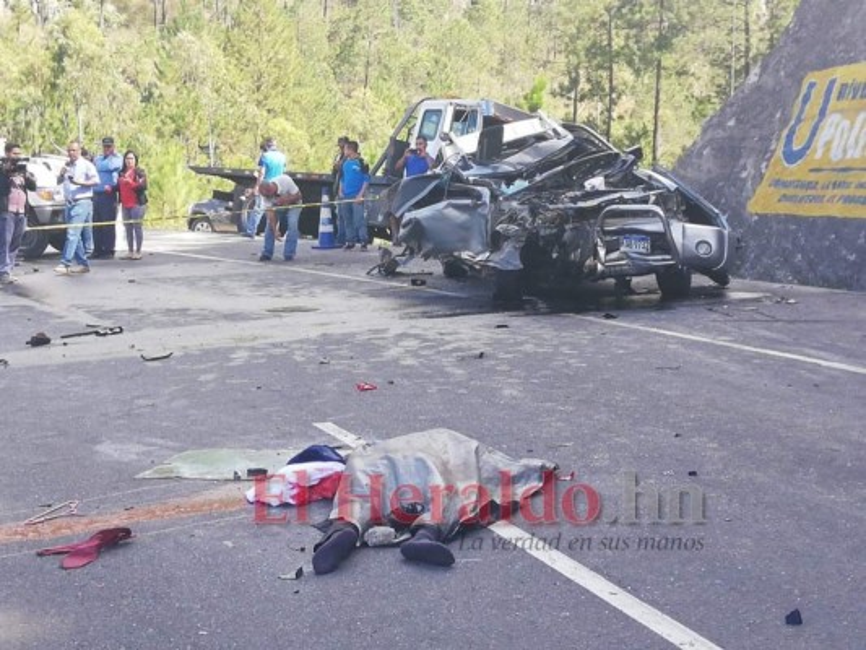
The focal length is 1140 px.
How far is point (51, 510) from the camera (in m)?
5.164
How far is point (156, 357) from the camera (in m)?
9.156
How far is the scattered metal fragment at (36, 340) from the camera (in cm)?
1005.5
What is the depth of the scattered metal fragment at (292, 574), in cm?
435.5
